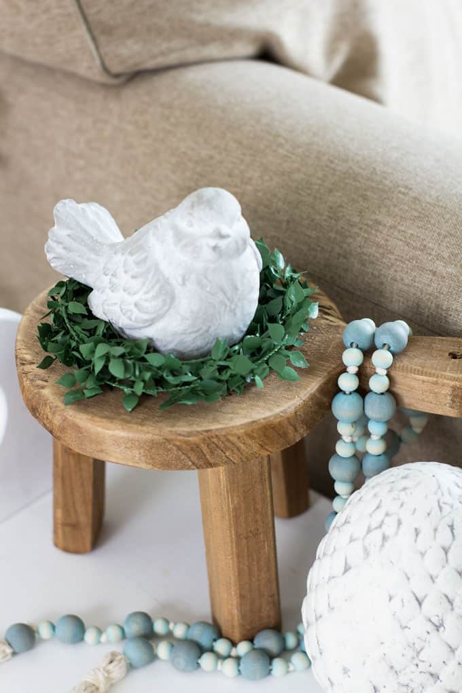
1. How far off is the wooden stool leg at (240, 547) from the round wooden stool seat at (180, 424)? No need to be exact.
12 centimeters.
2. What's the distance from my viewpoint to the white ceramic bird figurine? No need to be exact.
70 centimeters.
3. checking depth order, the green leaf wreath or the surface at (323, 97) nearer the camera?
The green leaf wreath.
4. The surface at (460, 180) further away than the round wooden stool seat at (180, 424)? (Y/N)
Y.
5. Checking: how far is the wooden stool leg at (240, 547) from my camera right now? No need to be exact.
77 centimeters.
